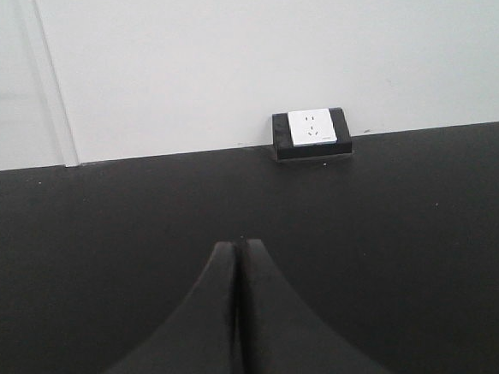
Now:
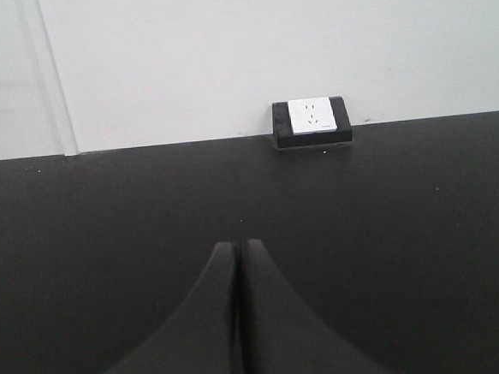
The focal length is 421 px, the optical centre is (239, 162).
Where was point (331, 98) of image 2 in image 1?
[331, 110]
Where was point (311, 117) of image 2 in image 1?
[311, 129]
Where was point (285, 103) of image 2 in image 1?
[285, 115]
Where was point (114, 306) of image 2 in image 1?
[113, 324]
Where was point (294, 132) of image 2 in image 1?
[294, 143]
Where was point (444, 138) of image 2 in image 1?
[444, 149]
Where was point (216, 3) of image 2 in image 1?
[216, 16]
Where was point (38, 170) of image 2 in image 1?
[39, 181]
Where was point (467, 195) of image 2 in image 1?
[467, 209]
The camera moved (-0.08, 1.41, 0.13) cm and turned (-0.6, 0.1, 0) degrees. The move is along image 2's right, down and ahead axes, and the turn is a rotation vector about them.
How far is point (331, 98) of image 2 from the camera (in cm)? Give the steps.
Same point in image 1: (331, 110)
Lens distortion: small
With the camera's turn undone = (331, 110) rotated by (0.6, -0.1, 0) degrees = (330, 106)
Parallax in y = 106 - 98 = 8 px, too small to triangulate
Depth ≈ 87.9 cm
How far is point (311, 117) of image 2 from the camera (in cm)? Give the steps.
Same point in image 1: (311, 129)
Lens distortion: small
With the camera's turn undone = (311, 129) rotated by (0.6, -0.1, 0) degrees = (310, 125)
Parallax in y = 125 - 117 = 8 px, too small to triangulate
Depth ≈ 84.5 cm
